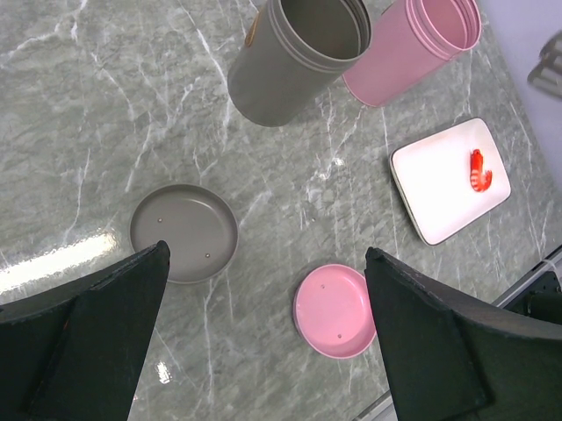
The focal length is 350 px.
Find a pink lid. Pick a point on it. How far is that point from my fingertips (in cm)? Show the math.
Where the fingertips would meet: pixel (266, 253), depth ≈ 14.9 cm
Pink lid: pixel (335, 322), depth ≈ 43.3 cm
Ahead = object depth − fingertip depth = 43.3 − 14.9 = 28.4 cm
Right of the fingertips ≈ 7.6 cm
Down from the fingertips ≈ 12.1 cm
Straight-line distance = √(ahead² + right² + down²) = √(28.4² + 7.6² + 12.1²) = 31.8 cm
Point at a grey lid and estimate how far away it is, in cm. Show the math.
Pixel: (184, 215)
Opposite edges: (147, 196), (225, 266)
Size in pixels = √((225 − 147)² + (266 − 196)²) = 105 px
Real size ≈ 11.3 cm
Depth = focal length × real size / size in pixels = 350 × 11.3 / 105 = 37.7 cm
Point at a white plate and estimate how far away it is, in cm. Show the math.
Pixel: (430, 168)
Opposite edges: (433, 135), (470, 221)
Size in pixels = √((470 − 433)² + (221 − 135)²) = 94 px
Real size ≈ 15.1 cm
Depth = focal length × real size / size in pixels = 350 × 15.1 / 94 = 56.2 cm
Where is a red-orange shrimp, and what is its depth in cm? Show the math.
Pixel: (480, 180)
Opposite edges: (481, 154), (481, 191)
Size in pixels = 191 − 154 = 37 px
Real size ≈ 6.4 cm
Depth = focal length × real size / size in pixels = 350 × 6.4 / 37 = 60.5 cm
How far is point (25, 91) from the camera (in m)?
0.343
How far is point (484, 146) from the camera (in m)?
0.601
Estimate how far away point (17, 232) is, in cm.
32.1
